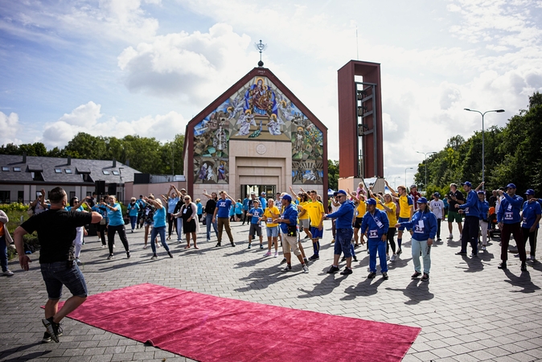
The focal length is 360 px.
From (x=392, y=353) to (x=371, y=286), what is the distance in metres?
3.39

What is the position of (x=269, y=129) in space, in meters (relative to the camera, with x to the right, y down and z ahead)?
(-0.12, -4.97, 35.03)

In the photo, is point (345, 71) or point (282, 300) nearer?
point (282, 300)

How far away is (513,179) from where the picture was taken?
40.4m

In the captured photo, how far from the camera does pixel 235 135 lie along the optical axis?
34.2 meters

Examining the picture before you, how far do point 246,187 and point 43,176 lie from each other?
36.0m

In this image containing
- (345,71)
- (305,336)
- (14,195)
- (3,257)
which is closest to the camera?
(305,336)

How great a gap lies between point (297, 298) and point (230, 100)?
29895mm

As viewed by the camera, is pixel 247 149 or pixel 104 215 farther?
pixel 247 149

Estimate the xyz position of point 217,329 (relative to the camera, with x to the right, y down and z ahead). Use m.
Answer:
(-0.75, 2.07, 5.02)

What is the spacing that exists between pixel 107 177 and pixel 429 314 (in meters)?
60.7

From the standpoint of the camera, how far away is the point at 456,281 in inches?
303

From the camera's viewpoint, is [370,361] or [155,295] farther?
[155,295]

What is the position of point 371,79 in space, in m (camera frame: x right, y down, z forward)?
(9.62, -9.77, 34.59)

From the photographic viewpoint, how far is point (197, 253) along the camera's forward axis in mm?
12109

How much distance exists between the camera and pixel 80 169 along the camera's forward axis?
57375mm

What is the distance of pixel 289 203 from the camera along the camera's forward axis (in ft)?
29.7

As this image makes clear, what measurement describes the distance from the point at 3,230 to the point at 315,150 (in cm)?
3032

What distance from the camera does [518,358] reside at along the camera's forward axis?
3984 millimetres

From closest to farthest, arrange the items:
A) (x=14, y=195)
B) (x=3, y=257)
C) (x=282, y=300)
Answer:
(x=282, y=300) → (x=3, y=257) → (x=14, y=195)

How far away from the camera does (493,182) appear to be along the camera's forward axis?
42.8m

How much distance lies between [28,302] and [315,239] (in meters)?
7.37

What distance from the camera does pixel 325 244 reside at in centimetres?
1435
